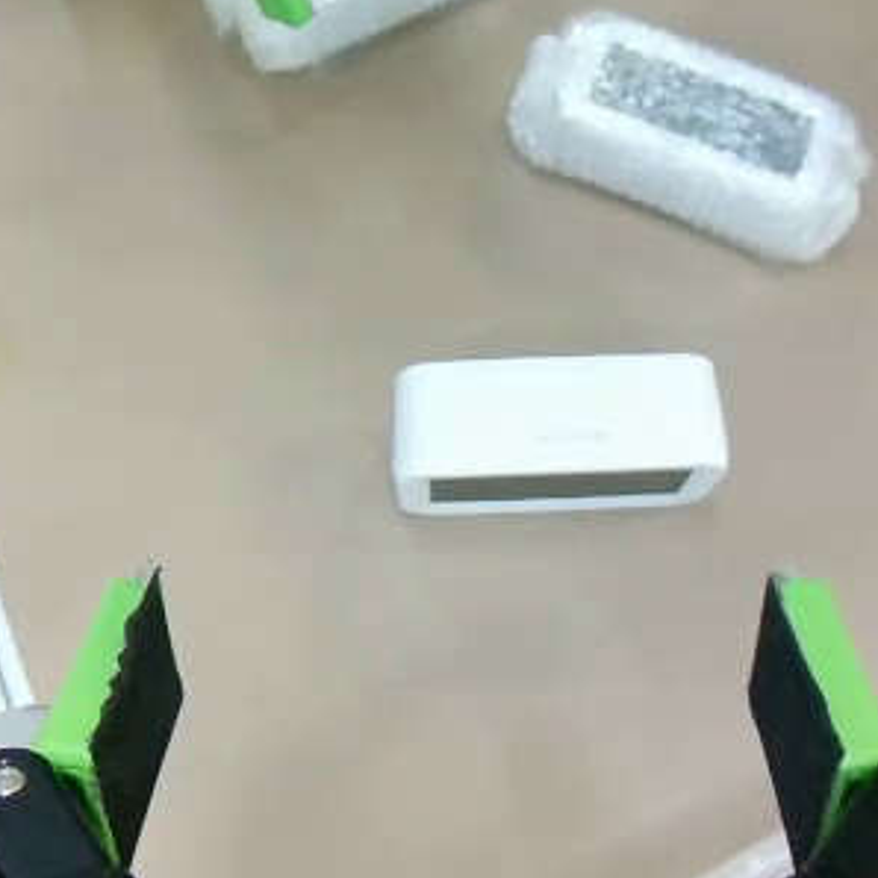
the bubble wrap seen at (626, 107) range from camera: 19.8 in
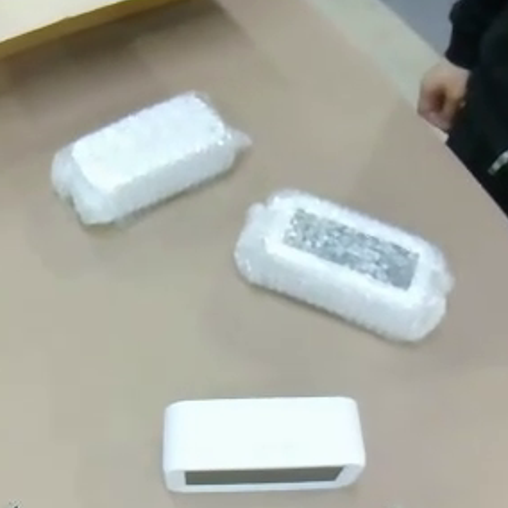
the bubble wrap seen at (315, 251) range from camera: 19.9 in
